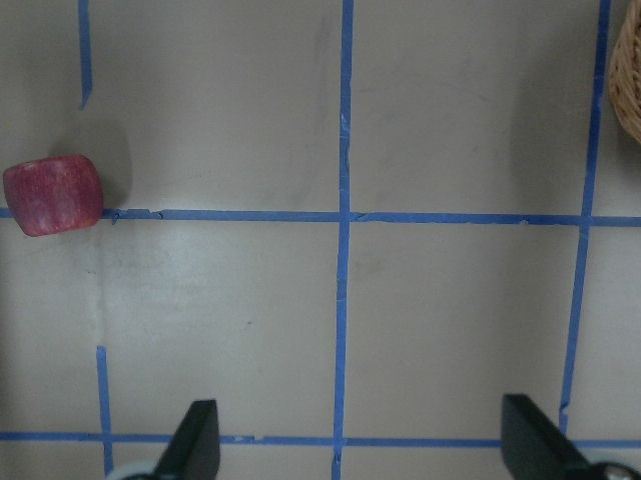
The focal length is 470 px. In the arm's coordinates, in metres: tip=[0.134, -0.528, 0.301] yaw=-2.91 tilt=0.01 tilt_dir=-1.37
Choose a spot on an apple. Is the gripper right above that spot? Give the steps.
Apple: at (54, 192)
Where the gripper would land: (335, 268)
Error right in the picture ≈ -0.234 m
Error up in the picture ≈ 0.080 m
Picture right, in the arm's axes = (cos(yaw), sin(yaw)) = (cos(-2.91), sin(-2.91)) = (-0.973, -0.230)
Picture up, in the arm's axes = (-sin(yaw), cos(yaw)) = (0.230, -0.973)
Move = error right · picture right + error up · picture up = -0.234 · (-0.973, -0.230) + 0.080 · (0.230, -0.973) = (0.246, -0.024) m
New position = tip + move = (0.134, -0.528) + (0.246, -0.024) = (0.380, -0.552) m
Distance to move = √(0.246² + (-0.024)²) = 0.247 m
Lined up (within 0.02 m)? 0.247 ≥ 0.02, so no
